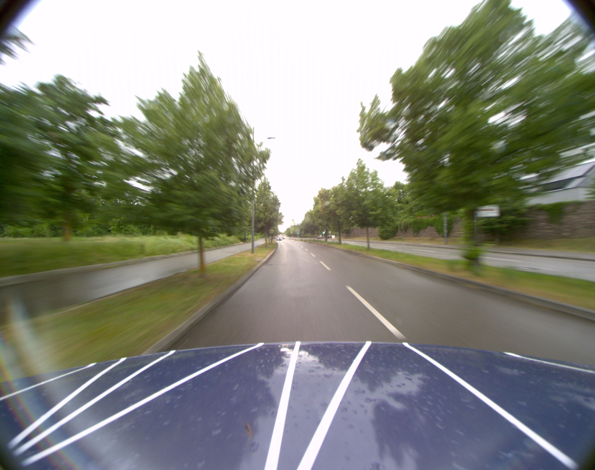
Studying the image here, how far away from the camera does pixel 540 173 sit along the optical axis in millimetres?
4512

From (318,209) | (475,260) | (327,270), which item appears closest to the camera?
(475,260)

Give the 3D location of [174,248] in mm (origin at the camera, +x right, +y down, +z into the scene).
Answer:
(-8641, 800, 14539)

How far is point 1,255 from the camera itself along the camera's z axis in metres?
7.01

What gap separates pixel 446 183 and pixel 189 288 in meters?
8.32

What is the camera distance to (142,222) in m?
5.12

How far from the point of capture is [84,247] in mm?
9466

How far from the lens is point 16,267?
6.66m

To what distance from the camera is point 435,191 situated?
7.83 meters

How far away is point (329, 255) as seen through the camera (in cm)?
1643

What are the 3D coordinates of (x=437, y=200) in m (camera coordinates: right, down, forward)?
(4.81, -1.29, 7.23)

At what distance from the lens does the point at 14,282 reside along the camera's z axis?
6.18 metres

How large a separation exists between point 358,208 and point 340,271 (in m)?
8.63

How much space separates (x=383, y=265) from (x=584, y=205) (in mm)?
17409

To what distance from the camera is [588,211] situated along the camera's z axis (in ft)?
48.7

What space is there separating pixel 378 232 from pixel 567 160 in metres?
37.8

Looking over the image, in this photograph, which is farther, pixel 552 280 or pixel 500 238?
pixel 500 238

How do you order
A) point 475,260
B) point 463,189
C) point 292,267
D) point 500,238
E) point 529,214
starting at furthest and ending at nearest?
point 500,238
point 529,214
point 292,267
point 475,260
point 463,189

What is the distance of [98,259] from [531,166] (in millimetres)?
15087

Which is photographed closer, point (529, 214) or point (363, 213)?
point (363, 213)

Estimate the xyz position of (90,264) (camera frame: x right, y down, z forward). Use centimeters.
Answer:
(-862, 114, 863)

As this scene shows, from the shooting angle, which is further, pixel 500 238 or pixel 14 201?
pixel 500 238

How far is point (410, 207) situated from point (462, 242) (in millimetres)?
33157
